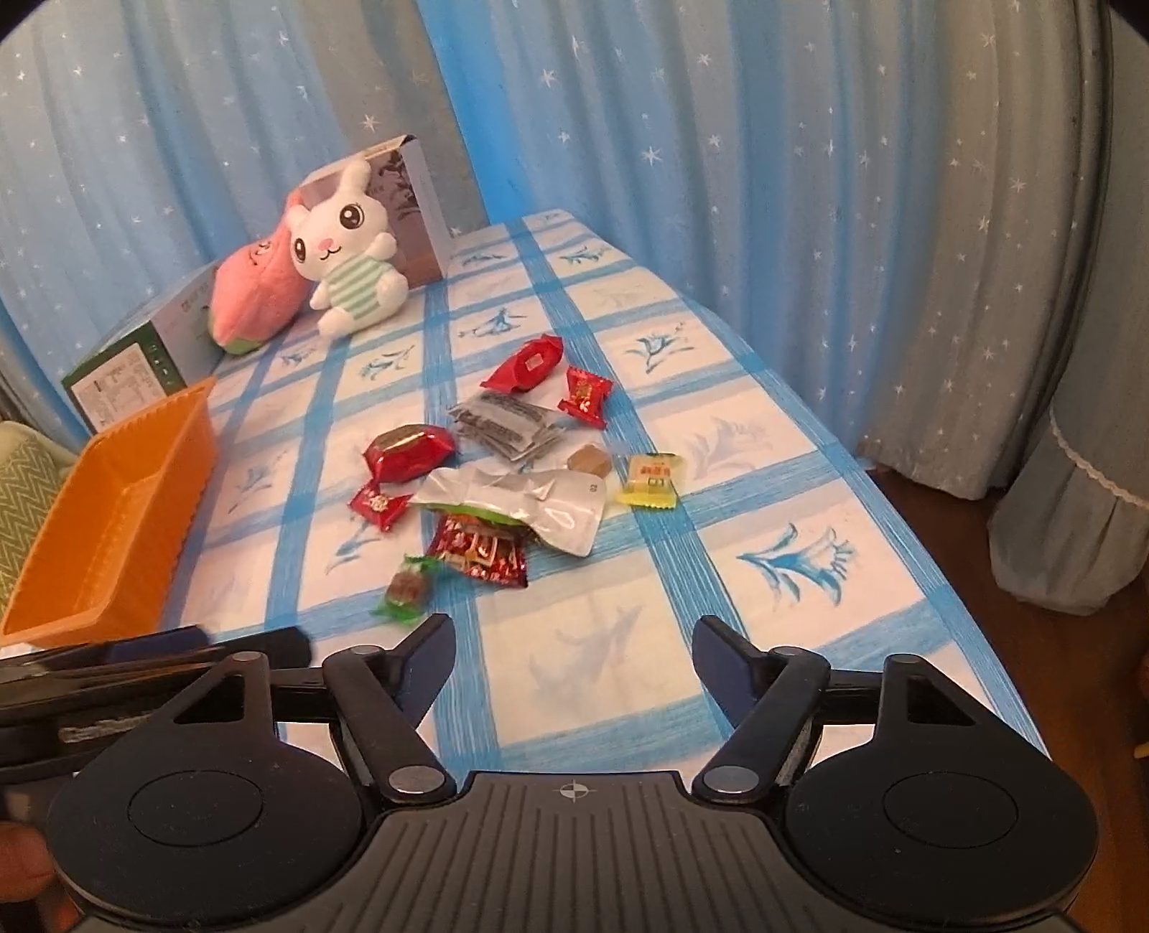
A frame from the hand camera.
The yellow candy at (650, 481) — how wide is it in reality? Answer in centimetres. 2.6
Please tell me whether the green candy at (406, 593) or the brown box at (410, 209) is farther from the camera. brown box
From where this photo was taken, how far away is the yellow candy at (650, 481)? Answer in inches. 11.6
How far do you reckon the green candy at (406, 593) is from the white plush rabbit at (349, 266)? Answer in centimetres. 40.6
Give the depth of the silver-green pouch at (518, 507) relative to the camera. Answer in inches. 11.4
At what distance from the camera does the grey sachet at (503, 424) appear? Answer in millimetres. 346
